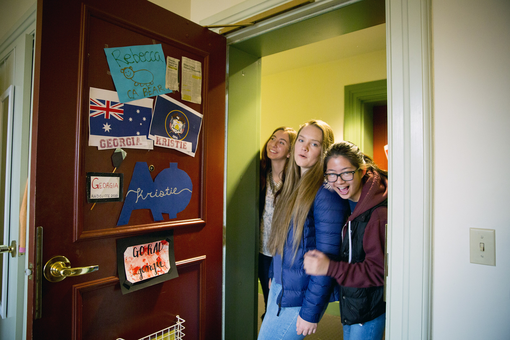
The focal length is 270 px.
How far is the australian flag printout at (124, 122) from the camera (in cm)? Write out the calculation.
Edge pixels: (88, 118), (151, 118)
Real size: about 24.2 cm
Apparent size = 151 - 88 = 63 px
Depth = focal length * real size / apparent size = 270 * 24.2 / 63 = 103.7 cm
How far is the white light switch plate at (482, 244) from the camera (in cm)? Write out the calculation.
Edge pixels: (482, 228), (482, 264)
Real size: about 10.2 cm
Apparent size = 264 - 228 = 36 px
Depth = focal length * real size / apparent size = 270 * 10.2 / 36 = 76.5 cm
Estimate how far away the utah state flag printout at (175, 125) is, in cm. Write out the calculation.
Edge pixels: (152, 118), (199, 132)
Real size: about 22.2 cm
Apparent size = sqrt((199 - 152)^2 + (132 - 118)^2) = 49 px
Depth = focal length * real size / apparent size = 270 * 22.2 / 49 = 122.3 cm
